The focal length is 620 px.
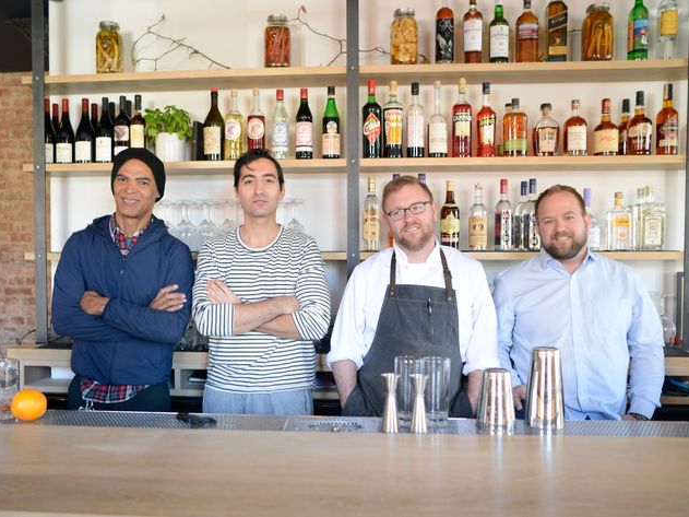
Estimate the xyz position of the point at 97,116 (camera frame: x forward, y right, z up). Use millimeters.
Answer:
(2751, -1112, 640)

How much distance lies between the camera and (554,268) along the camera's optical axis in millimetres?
2013

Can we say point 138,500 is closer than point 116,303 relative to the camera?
Yes

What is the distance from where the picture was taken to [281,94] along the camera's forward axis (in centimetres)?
249

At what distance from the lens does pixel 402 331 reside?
188 centimetres

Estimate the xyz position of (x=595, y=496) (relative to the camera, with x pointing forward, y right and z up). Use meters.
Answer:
(0.89, 0.36, -0.34)

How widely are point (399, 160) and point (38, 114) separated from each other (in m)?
1.48

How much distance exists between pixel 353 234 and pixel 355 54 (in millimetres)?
694

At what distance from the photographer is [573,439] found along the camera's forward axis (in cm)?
116

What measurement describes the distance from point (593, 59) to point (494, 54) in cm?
39

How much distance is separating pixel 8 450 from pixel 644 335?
178 centimetres

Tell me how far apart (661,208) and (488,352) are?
1.23 metres

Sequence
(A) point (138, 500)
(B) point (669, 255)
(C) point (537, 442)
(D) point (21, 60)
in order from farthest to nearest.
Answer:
(D) point (21, 60) → (B) point (669, 255) → (C) point (537, 442) → (A) point (138, 500)

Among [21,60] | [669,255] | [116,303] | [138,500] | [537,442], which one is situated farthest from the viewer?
[21,60]

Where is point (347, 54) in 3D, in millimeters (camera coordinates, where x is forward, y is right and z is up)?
(2378, 12, 789)

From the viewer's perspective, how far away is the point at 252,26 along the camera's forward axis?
2725mm

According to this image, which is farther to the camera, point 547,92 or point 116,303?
point 547,92

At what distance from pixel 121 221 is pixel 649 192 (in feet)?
6.70

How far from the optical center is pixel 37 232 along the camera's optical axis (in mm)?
2504

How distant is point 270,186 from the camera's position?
6.16ft

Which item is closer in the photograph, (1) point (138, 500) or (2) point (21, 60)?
(1) point (138, 500)

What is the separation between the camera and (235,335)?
5.85 feet

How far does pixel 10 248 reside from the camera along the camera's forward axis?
475cm
